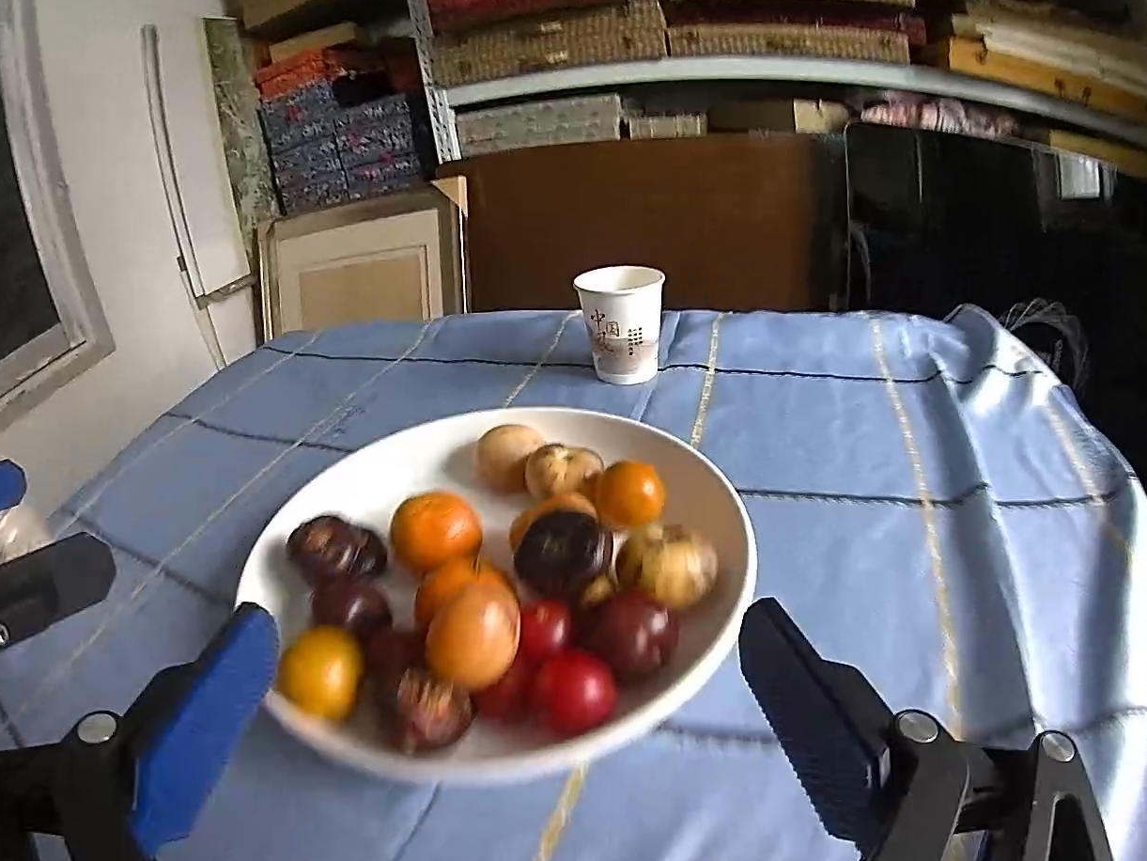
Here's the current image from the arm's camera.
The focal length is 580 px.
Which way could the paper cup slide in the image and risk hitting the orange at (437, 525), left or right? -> Left.
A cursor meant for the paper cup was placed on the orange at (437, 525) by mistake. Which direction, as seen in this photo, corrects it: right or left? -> Right.
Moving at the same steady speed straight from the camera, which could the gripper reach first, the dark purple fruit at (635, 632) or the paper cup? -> The dark purple fruit.
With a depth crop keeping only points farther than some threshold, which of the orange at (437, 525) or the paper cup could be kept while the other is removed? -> The paper cup.
